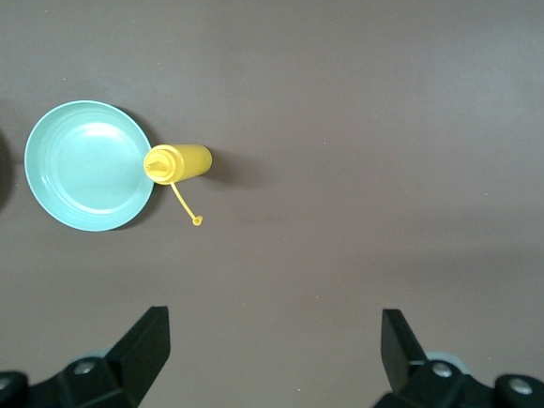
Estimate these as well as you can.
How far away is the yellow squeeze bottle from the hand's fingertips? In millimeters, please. 302 mm
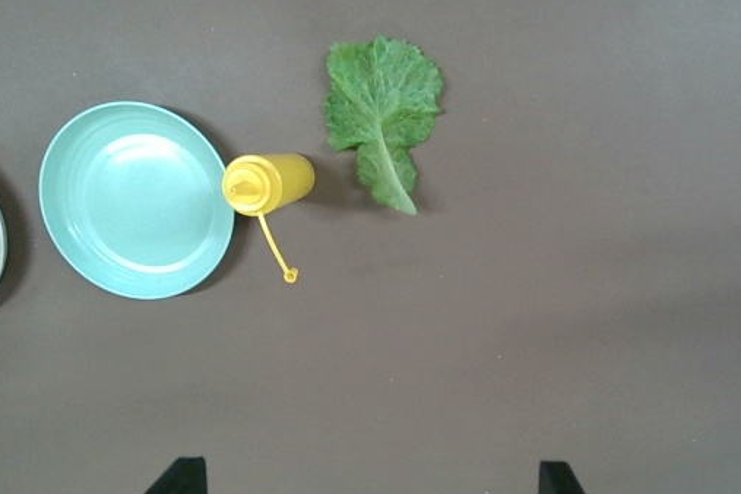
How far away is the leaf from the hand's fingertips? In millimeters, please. 435 mm
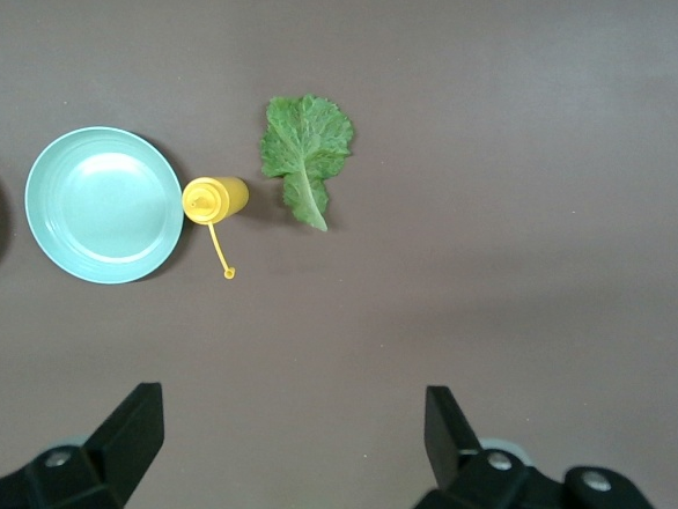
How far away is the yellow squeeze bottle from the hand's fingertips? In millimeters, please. 304 mm
